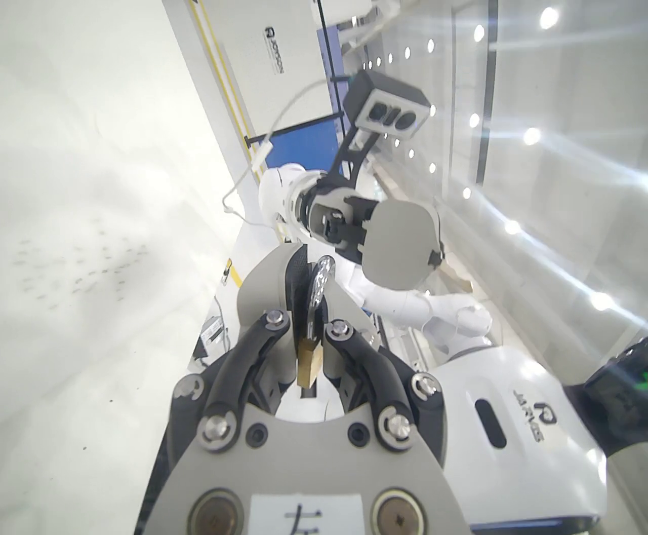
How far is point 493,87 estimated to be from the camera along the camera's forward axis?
3.94m

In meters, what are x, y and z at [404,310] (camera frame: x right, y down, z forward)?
(0.220, 0.103, 0.591)

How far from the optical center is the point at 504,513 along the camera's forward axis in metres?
0.29

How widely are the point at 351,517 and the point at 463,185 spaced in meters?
6.37

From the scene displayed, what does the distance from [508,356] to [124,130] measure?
2.364ft

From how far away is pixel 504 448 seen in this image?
13.00 inches

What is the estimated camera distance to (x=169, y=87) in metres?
0.42

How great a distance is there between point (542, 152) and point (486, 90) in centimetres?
158.5

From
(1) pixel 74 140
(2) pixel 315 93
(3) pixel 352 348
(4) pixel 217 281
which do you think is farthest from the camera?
(2) pixel 315 93

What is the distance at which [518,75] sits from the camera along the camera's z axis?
3444 millimetres

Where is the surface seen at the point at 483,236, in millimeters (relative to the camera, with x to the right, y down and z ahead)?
(3548, -662, 5003)

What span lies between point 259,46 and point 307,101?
684 mm

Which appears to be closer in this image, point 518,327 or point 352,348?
point 352,348

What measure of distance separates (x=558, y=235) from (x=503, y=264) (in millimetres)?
1199

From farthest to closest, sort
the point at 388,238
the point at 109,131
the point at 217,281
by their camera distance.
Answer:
the point at 217,281 → the point at 109,131 → the point at 388,238

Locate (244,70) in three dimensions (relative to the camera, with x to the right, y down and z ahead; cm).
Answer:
(-75.9, -211.4, 248.6)

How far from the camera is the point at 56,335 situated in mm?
190

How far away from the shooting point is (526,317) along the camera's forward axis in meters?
4.24

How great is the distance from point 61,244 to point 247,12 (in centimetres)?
314.1

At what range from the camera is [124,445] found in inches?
9.23

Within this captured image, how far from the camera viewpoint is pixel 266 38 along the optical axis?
2.30 meters

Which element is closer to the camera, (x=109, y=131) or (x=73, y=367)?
(x=73, y=367)

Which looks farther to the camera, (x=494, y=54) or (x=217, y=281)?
(x=494, y=54)
